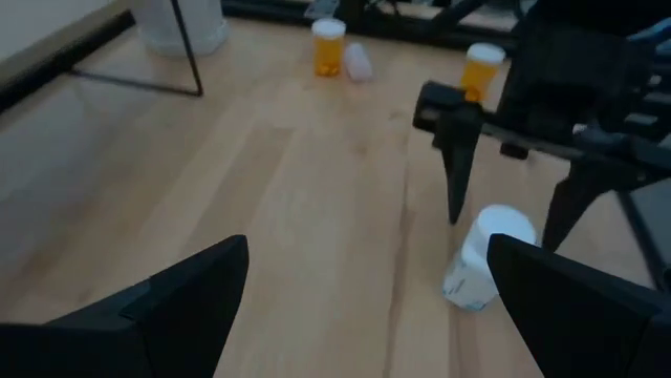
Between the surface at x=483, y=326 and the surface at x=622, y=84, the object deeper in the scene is the surface at x=483, y=326.
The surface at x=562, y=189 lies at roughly 25.7 centimetres from the camera.
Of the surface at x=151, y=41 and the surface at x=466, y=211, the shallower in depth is the surface at x=466, y=211.
